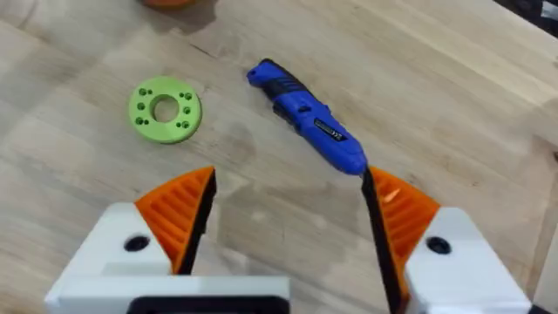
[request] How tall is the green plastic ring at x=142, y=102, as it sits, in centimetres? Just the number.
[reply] 2.0
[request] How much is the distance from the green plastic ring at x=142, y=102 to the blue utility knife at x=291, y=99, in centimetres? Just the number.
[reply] 19.2
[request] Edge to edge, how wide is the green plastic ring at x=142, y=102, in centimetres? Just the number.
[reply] 9.0
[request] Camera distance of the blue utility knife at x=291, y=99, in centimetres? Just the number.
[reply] 42.2
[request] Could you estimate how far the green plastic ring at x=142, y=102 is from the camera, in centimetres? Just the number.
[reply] 41.0
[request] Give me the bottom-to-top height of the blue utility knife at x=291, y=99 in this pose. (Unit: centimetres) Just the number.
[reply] 4.4
